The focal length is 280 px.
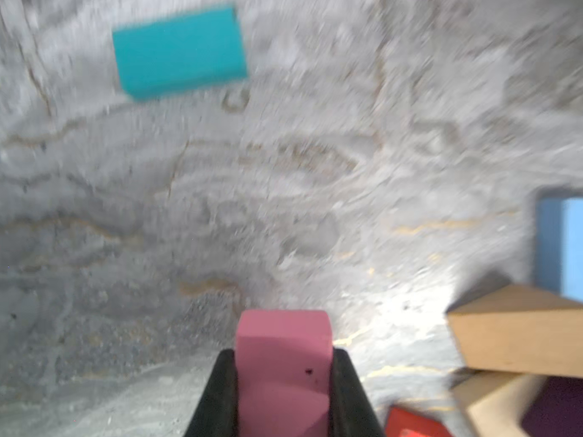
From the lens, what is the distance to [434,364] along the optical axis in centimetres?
15.0

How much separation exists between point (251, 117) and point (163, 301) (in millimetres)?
100

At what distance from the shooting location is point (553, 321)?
0.12m

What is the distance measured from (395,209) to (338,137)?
4.6cm

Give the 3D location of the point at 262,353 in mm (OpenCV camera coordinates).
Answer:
(-9, 37, 84)

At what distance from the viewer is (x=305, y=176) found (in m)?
0.15

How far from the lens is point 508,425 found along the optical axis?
135 mm

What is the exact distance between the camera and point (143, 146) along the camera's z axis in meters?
0.14

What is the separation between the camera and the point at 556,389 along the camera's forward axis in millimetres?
129

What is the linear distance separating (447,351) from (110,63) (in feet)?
0.73

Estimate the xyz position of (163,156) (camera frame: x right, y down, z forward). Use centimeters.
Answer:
(-6.7, -3.1, 14.5)

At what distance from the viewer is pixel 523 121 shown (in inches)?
5.76

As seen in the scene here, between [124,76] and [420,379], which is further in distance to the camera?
[420,379]

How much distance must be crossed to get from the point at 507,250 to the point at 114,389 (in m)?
0.21

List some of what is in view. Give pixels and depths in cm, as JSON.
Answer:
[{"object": "pink block", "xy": [281, 411], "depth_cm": 8.6}]

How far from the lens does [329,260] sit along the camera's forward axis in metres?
0.15
